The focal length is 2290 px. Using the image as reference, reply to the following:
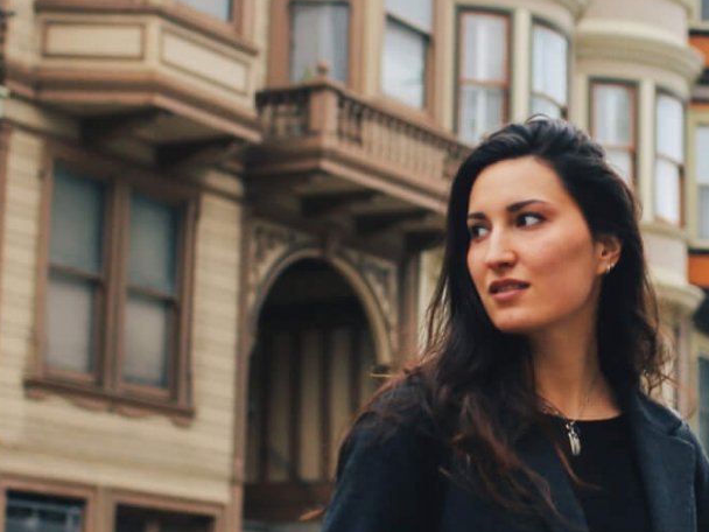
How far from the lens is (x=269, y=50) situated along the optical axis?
21092 mm

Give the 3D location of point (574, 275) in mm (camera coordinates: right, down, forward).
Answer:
(320, 14, 3327)

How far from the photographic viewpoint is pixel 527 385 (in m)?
3.32

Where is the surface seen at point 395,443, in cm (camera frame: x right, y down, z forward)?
(6, 24, 311)

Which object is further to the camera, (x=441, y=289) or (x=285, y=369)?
(x=285, y=369)

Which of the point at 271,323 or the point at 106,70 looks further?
the point at 271,323

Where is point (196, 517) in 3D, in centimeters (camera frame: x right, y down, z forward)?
(-140, 224, 2058)

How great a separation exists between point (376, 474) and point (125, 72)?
15655 mm

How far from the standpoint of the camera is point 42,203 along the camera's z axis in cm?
1875

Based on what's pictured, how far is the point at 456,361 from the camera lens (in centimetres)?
329

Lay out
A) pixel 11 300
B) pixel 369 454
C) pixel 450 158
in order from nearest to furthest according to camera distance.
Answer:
pixel 369 454, pixel 11 300, pixel 450 158

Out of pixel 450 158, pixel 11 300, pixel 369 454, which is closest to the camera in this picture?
pixel 369 454

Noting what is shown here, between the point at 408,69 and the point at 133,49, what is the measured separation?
14.7 feet

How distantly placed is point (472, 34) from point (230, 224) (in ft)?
14.0

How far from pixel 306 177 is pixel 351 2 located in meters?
1.84

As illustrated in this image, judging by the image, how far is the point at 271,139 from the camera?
2034 cm

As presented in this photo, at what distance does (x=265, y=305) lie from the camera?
960 inches

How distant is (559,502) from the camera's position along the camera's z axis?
3112mm

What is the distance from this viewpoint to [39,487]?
1846cm

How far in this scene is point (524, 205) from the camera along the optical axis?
10.9ft

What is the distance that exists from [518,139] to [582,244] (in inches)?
7.2

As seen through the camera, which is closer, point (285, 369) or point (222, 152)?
point (222, 152)

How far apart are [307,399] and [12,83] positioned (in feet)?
21.8
